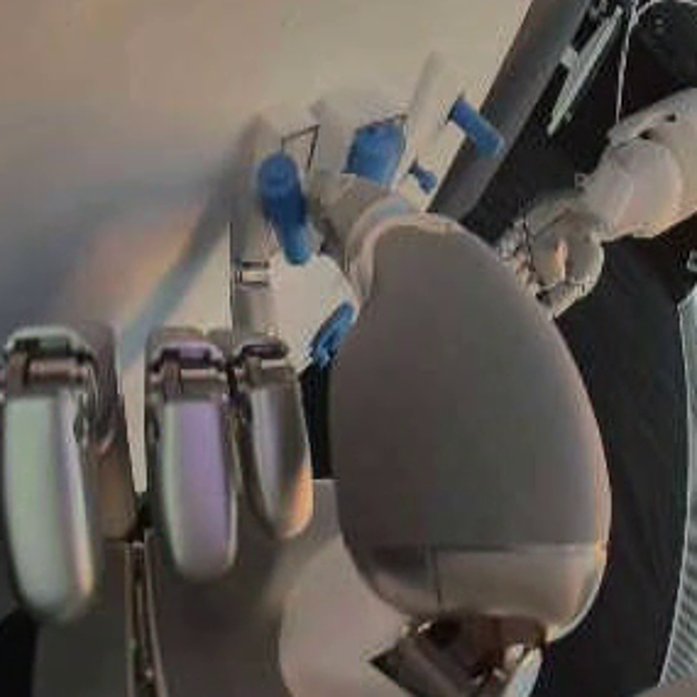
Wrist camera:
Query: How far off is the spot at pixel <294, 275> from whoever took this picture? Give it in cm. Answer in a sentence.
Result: The camera is separated from the spot at pixel <294, 275> by 22.3 cm.
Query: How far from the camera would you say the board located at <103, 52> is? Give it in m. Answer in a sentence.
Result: The z-distance from the camera to the board located at <103, 52> is 0.054 m.
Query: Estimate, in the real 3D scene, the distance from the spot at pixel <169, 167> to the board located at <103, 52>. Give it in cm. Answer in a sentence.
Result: The spot at pixel <169, 167> and the board located at <103, 52> sit about 4.2 cm from each other.
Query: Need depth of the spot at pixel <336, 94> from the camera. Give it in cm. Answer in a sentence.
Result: In this image, the depth of the spot at pixel <336, 94> is roughly 13.1 cm.
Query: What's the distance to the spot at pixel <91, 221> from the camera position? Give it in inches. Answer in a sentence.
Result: The spot at pixel <91, 221> lies at roughly 3.2 in from the camera.
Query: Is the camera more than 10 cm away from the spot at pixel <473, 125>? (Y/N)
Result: Y
